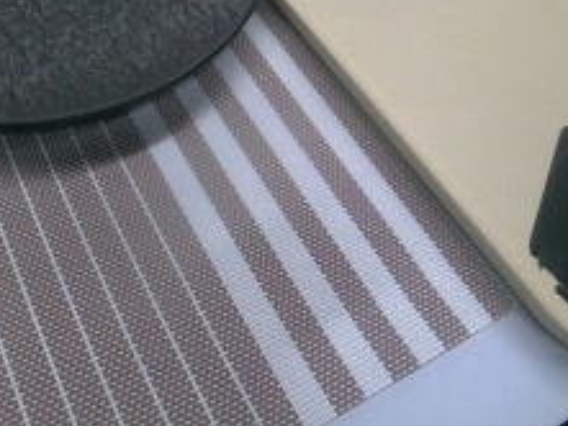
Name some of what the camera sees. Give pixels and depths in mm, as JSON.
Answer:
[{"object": "placemat", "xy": [191, 275], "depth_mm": 197}]

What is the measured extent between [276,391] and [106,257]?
0.07 metres

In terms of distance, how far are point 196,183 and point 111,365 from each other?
7.5cm

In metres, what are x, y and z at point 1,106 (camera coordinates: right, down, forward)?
(-0.105, -0.040, 0.195)

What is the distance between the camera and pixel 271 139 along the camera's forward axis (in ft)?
0.76

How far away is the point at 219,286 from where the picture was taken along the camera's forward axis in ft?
0.65

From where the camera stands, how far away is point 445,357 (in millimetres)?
199

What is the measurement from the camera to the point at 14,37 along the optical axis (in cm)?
22.3

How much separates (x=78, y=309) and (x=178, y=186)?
6.0 centimetres

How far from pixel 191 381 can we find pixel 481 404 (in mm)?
96

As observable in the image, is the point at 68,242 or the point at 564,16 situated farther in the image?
the point at 564,16

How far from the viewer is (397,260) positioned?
8.43 inches

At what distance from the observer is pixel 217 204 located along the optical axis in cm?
21.2

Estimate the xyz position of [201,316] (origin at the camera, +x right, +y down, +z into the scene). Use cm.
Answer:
(-2.8, 3.6, 19.0)

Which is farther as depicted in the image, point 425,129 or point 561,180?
point 425,129

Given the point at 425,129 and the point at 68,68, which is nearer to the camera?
the point at 68,68

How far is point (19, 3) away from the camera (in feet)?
0.77

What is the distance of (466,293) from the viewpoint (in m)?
0.21
